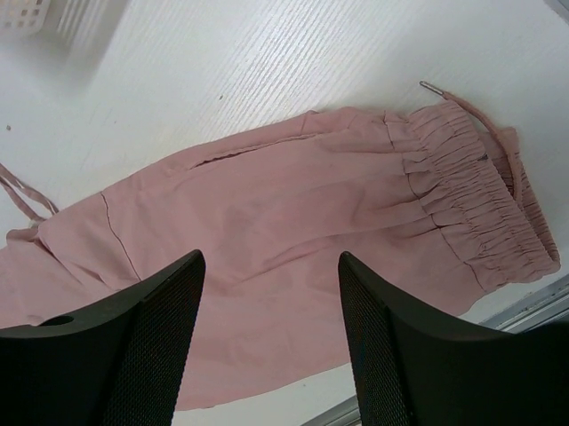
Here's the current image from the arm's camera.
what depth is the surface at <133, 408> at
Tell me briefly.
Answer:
The surface at <133, 408> sits 8.2 cm from the camera.
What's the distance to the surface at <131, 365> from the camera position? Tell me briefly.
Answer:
Measured from the camera, the surface at <131, 365> is 8.1 cm away.
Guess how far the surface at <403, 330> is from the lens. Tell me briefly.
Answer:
Measured from the camera, the surface at <403, 330> is 7.2 cm away.
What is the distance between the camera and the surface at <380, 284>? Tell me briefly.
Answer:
From the viewpoint of this photo, the surface at <380, 284> is 10.4 cm away.
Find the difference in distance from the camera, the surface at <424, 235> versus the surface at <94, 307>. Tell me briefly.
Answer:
The difference in camera distance, the surface at <424, 235> minus the surface at <94, 307>, is 17.5 cm.
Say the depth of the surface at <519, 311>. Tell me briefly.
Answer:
The surface at <519, 311> is at a depth of 28.9 cm.
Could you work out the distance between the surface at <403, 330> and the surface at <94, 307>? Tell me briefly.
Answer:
Going straight from the surface at <403, 330> to the surface at <94, 307> covers 7.2 cm.
